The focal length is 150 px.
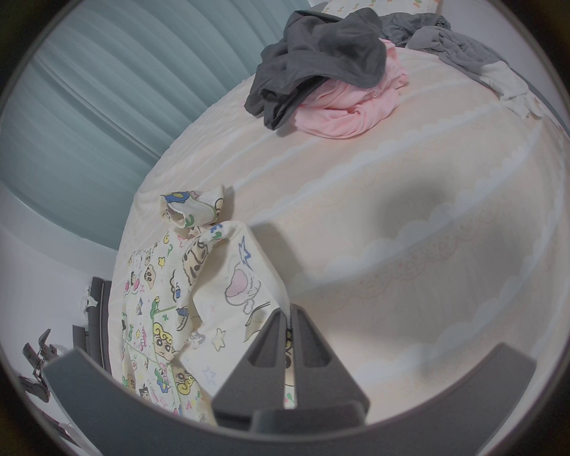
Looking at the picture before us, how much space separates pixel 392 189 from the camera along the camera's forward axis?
10.6 centimetres

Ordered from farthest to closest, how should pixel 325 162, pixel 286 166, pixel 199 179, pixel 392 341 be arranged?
pixel 199 179 > pixel 286 166 > pixel 325 162 > pixel 392 341

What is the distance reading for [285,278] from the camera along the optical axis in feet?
0.398

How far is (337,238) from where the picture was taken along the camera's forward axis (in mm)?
114

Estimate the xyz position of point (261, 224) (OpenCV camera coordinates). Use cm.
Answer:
(-2.3, -0.4, 15.5)

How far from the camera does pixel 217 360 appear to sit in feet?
0.365

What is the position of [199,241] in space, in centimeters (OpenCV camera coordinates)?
(-8.6, 1.3, 14.4)

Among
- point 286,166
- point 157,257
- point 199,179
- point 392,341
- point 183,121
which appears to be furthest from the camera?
point 183,121

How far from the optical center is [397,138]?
0.117 m

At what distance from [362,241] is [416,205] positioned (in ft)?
0.170

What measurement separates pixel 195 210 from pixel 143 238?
385 millimetres

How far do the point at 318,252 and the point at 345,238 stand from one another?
0.077 ft

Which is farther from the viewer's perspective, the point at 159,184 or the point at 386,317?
the point at 159,184

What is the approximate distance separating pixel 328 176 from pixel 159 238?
36.5cm

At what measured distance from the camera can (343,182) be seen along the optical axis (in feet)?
0.425

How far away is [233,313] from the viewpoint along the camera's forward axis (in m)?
0.120

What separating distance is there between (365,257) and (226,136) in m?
0.363

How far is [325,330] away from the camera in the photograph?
0.093 m

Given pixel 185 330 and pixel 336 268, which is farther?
pixel 185 330

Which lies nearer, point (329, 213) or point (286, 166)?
point (329, 213)

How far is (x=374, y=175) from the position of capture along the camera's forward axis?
4.61 inches

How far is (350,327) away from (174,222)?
0.204 m

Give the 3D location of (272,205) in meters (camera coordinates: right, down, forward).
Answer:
(-0.012, -0.024, 0.158)
